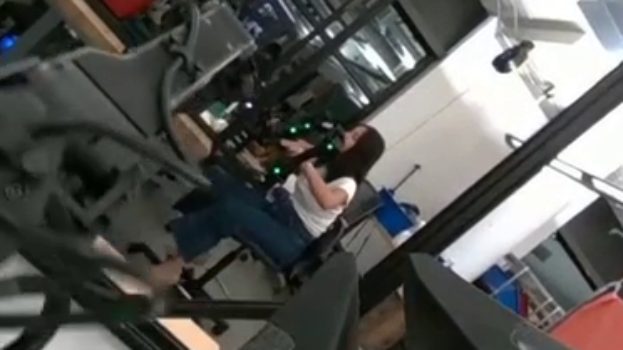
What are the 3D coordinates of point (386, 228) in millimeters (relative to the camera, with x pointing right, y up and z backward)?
(551, -396, -3977)

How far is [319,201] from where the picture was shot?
244.7 centimetres

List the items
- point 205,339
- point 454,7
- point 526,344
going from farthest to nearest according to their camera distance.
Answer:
1. point 454,7
2. point 205,339
3. point 526,344

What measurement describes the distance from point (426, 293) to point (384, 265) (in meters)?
0.672

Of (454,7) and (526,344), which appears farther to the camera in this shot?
(454,7)

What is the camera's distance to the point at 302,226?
257.4cm

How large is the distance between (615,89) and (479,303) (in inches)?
29.78

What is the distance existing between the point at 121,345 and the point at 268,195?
1.972 m

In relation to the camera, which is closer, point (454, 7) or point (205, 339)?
point (205, 339)

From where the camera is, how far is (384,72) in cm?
500.1

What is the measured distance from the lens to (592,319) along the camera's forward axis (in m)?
2.330

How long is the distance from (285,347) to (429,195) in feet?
16.949

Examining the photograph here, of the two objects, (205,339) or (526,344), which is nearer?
(526,344)

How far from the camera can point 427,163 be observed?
508.9 centimetres

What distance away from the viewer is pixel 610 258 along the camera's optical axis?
4.985 meters

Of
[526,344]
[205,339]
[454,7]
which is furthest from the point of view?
[454,7]

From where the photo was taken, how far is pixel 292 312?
3.09 inches

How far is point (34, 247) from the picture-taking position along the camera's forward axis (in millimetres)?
190

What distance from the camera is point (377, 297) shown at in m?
0.745

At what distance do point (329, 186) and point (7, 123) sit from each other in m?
2.257

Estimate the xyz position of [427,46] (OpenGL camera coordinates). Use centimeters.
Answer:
(108.1, 119.2, -501.5)

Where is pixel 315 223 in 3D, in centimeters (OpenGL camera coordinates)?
(2.1, -22.5, -250.4)

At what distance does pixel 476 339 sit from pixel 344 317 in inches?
0.72
